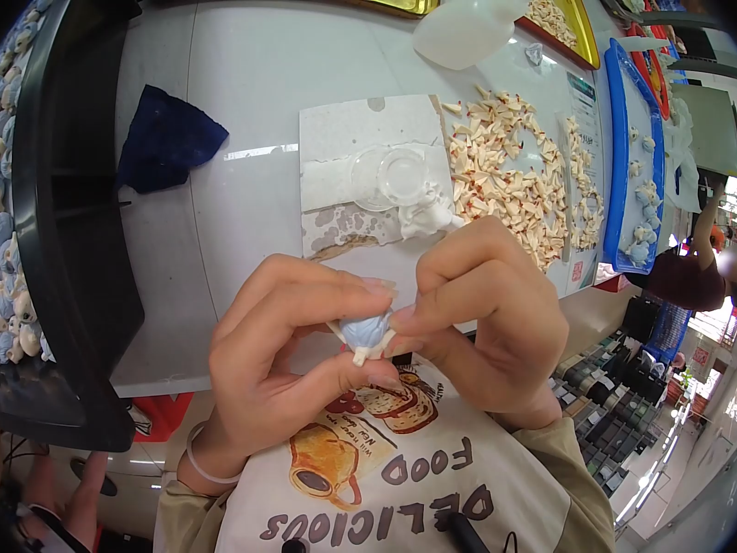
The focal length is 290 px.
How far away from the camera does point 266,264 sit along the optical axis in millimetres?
115

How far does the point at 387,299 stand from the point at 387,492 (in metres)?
0.166

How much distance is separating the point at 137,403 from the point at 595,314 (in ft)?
9.542

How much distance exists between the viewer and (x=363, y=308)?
10.9 cm

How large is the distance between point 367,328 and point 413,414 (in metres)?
0.151

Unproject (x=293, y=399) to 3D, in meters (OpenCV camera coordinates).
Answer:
(-0.034, 0.057, 0.119)

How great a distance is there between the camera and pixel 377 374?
12.0cm

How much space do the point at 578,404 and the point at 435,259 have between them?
1.932 metres

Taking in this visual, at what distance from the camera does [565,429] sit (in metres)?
0.204

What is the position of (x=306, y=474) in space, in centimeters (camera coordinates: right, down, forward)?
(-4.7, 15.2, 17.5)

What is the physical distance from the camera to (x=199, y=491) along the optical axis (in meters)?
0.192

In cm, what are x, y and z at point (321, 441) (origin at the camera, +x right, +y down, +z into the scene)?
(-3.7, 13.2, 19.9)

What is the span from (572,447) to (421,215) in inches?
10.42

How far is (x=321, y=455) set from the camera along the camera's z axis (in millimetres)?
188

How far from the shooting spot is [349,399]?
244mm

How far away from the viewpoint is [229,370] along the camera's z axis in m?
0.098

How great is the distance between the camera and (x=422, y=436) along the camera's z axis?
206mm

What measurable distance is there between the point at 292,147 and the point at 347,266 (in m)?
0.076
